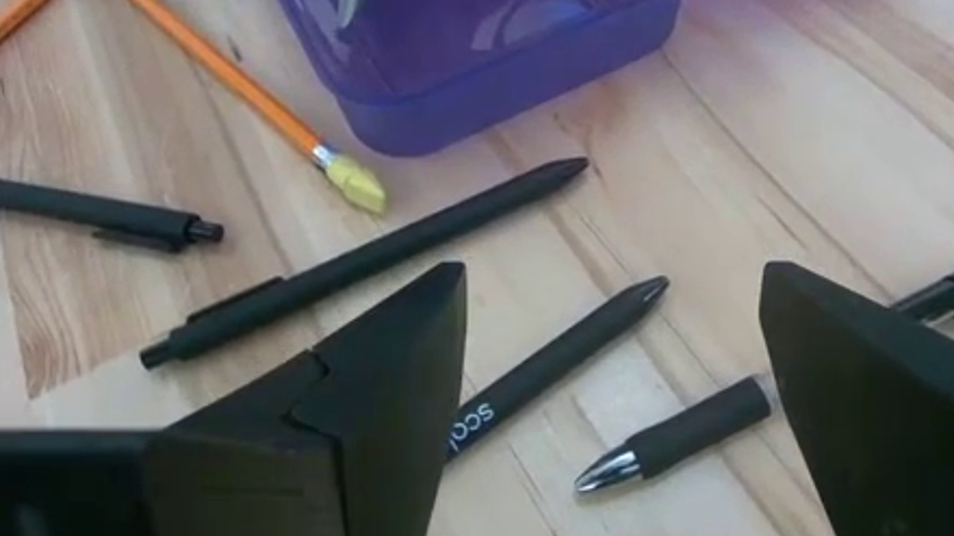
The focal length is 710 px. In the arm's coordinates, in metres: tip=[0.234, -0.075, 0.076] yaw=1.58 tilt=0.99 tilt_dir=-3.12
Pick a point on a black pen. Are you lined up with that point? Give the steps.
Black pen: at (621, 313)
Going straight down, the gripper lands at: (597, 452)
Error right in the picture ≈ 0.008 m
Error up in the picture ≈ 0.037 m
Picture right, in the arm's axes = (cos(yaw), sin(yaw)) = (cos(1.58), sin(1.58)) = (-0.009, 1.000)
Picture up, in the arm's axes = (-sin(yaw), cos(yaw)) = (-1.000, -0.009)
Move = error right × picture right + error up × picture up = 0.008 × (-0.009, 1.000) + 0.037 × (-1.000, -0.009) = (-0.037, 0.008) m
Goal = tip + move = (0.234, -0.075) + (-0.037, 0.008) = (0.197, -0.067) m
Distance to move = √((-0.037)² + 0.008²) = 0.038 m
Lined up (within 0.02 m)? 0.038 ≥ 0.02, so no
